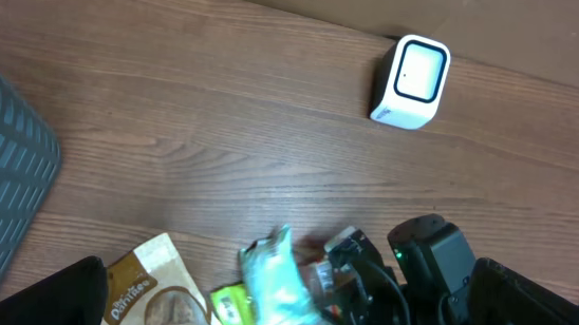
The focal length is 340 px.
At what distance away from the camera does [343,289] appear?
0.392 metres

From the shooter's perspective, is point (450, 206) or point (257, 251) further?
point (450, 206)

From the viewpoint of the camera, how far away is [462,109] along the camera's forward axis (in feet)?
2.006

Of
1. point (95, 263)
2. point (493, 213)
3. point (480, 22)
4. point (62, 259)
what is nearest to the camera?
point (95, 263)

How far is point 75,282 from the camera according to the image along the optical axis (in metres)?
0.081

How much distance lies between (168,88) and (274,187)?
0.214 metres

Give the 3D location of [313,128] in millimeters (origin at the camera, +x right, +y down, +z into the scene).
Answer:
(37, -54, 540)

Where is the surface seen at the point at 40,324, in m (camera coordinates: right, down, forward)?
(-0.052, 0.034, 0.071)

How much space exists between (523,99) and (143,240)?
0.703m

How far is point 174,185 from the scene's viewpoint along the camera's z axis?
18.78 inches

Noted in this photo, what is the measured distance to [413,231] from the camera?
33.3cm

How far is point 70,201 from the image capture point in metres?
0.443

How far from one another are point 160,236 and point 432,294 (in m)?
0.333

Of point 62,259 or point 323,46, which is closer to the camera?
point 62,259

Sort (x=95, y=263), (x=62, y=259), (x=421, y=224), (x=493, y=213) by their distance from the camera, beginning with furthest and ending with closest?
(x=493, y=213) → (x=62, y=259) → (x=421, y=224) → (x=95, y=263)

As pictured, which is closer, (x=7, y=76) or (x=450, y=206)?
(x=7, y=76)

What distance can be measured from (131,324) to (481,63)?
700mm

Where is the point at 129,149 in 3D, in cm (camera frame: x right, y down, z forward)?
(-22.3, -1.9, 47.2)

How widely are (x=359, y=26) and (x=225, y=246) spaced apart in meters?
0.426

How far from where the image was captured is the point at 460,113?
0.608 meters

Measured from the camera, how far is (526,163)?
62.1 cm

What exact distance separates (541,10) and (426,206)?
0.338 metres

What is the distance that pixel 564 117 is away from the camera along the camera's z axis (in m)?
0.662
